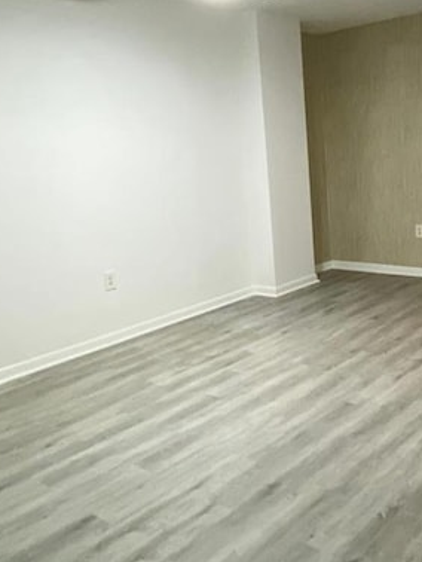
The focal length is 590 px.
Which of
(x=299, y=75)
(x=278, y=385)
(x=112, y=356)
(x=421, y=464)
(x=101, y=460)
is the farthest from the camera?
(x=299, y=75)

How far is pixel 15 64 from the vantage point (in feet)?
12.4

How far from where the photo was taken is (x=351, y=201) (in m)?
6.03

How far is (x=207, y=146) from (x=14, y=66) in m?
1.64

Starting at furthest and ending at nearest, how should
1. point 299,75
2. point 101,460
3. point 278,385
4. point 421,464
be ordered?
point 299,75 > point 278,385 > point 101,460 > point 421,464

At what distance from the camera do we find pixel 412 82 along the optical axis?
17.0 feet

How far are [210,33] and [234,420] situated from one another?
10.7 ft

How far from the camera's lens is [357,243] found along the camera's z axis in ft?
20.1

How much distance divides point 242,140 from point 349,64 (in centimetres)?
156

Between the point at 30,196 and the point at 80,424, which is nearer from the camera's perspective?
the point at 80,424

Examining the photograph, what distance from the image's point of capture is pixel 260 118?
5.00m

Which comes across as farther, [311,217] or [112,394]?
[311,217]

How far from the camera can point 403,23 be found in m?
5.12

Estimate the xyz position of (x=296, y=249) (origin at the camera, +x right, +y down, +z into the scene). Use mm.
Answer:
(826, -315, 5499)

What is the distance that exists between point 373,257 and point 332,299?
119cm

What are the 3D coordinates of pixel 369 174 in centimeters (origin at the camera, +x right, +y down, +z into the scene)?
(164, -110, 579)

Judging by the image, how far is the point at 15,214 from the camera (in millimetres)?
3900

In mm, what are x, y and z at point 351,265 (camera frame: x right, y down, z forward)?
(1539, -180, 6224)

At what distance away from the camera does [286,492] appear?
2.36 metres

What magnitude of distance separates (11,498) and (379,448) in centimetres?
153

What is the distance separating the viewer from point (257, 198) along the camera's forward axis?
521cm

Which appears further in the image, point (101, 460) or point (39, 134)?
point (39, 134)

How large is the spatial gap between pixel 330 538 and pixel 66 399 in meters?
1.96
